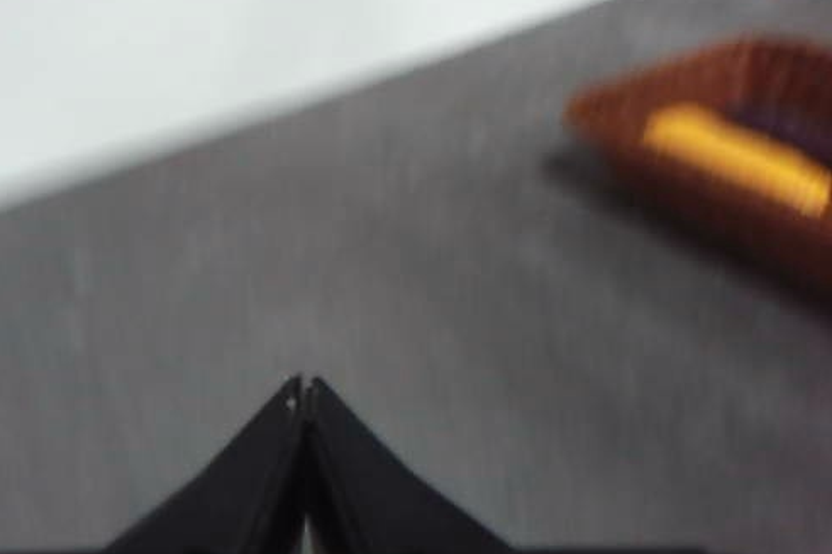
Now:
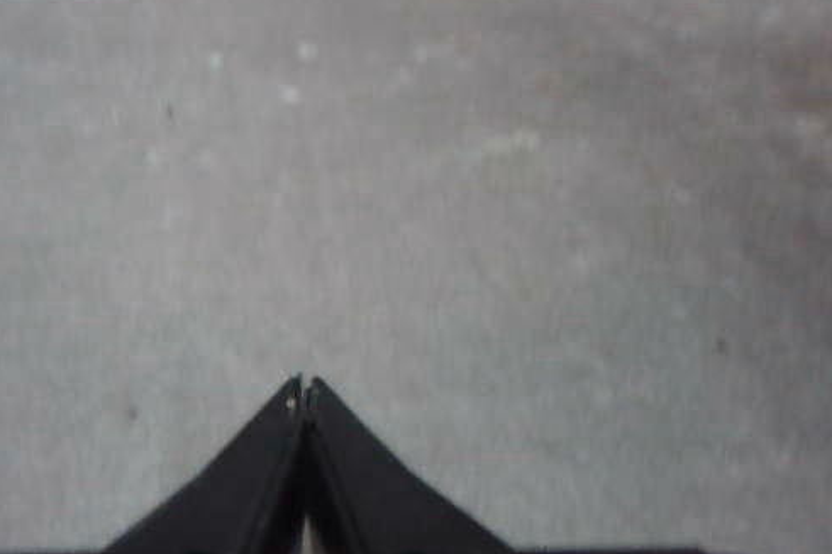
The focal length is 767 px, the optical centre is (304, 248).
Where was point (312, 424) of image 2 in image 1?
on the gripper
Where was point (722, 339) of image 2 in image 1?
hidden
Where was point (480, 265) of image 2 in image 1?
hidden
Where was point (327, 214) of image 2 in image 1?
hidden
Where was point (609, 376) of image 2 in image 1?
out of view
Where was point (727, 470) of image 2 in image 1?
out of view
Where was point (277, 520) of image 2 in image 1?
on the gripper
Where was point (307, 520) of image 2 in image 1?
on the gripper
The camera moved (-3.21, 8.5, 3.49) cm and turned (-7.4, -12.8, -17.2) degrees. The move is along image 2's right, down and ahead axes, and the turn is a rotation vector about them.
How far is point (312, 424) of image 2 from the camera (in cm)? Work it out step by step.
In image 1: it moves with the camera, so can't triangulate
Estimated depth ≈ 11.0 cm
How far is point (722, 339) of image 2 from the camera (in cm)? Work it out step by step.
In image 1: hidden, so can't triangulate
Estimated depth ≈ 29.0 cm
